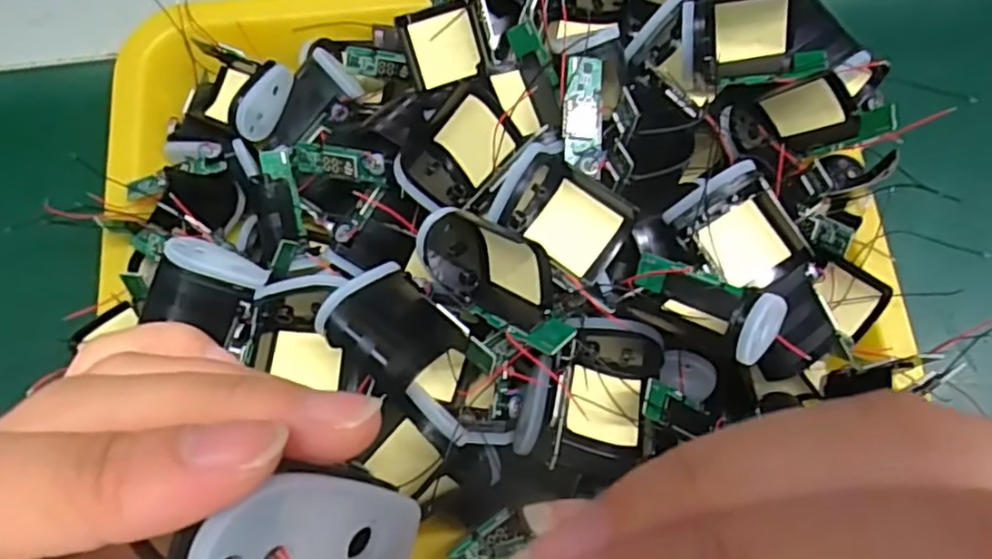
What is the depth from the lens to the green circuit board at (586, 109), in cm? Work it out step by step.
Opposite edges: (582, 55), (584, 174)
Physical size parallel to the image plane ≈ 4.2 cm
Size in the image = √((584 − 582)² + (174 − 55)²) = 119 px
Focal length ≈ 680 px
Depth = focal length × physical size ÷ size in the image = 680 × 4.2 ÷ 119 = 24.0 cm
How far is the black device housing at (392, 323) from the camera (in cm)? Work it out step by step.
Opposite edges: (350, 280), (432, 362)
Physical size parallel to the image plane ≈ 3.8 cm
Size in the image = √((432 − 350)² + (362 − 280)²) = 116 px
Depth = focal length × physical size ÷ size in the image = 680 × 3.8 ÷ 116 = 22.3 cm
